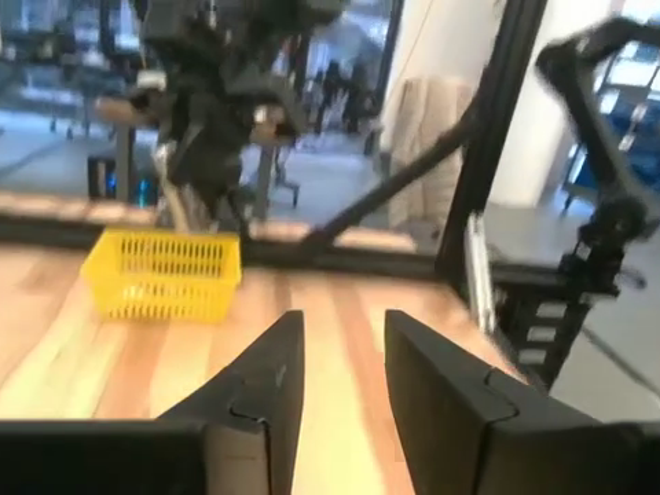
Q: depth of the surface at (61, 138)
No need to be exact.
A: From the viewpoint of this photo, the surface at (61, 138) is 4.02 m away.
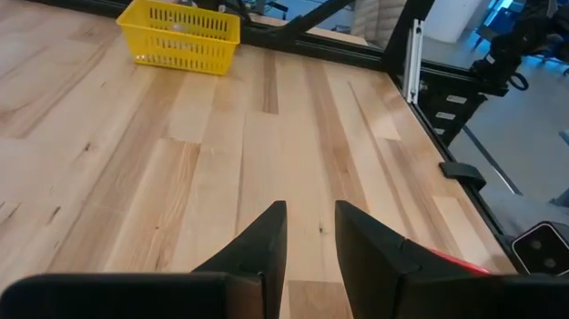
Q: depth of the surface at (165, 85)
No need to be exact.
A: From the viewpoint of this photo, the surface at (165, 85) is 0.39 m away.
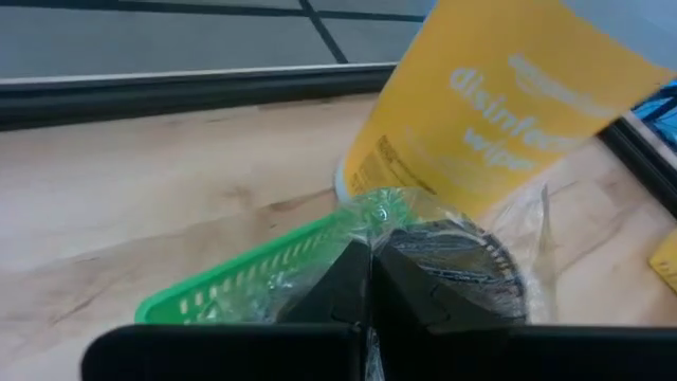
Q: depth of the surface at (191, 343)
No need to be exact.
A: From the viewpoint of this photo, the surface at (191, 343) is 0.03 m away.
